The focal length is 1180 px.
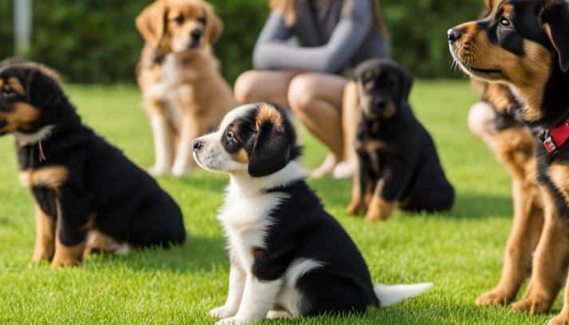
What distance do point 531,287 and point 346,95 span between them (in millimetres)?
3823

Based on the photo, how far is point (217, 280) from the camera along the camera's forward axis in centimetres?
591

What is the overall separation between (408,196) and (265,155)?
3.13 meters

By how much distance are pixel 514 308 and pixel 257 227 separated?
125cm

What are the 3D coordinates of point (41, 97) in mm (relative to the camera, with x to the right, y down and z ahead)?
(-1268, -344, 6284)

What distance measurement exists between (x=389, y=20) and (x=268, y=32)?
629 cm

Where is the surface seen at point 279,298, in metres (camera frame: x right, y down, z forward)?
(-0.02, 0.57, 5.04)

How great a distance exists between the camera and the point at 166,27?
9.34 meters

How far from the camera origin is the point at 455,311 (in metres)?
5.23

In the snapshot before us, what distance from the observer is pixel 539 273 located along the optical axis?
16.9 feet

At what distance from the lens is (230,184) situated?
16.8 feet

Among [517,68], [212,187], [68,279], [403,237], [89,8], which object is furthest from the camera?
[89,8]

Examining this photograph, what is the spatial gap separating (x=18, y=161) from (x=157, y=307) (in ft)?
4.94

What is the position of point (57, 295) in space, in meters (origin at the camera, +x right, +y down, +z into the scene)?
(-1.05, 0.61, 5.57)

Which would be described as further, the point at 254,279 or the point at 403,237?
the point at 403,237

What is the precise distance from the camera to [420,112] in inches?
511

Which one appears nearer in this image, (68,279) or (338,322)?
(338,322)

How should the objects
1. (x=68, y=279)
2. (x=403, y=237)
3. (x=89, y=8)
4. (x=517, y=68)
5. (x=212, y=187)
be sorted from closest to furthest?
(x=517, y=68), (x=68, y=279), (x=403, y=237), (x=212, y=187), (x=89, y=8)

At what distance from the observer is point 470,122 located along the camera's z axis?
25.6 ft

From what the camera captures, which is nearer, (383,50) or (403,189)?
(403,189)

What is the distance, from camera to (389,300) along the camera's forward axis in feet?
17.1

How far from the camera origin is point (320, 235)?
4951mm

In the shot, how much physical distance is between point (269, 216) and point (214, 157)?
1.08ft
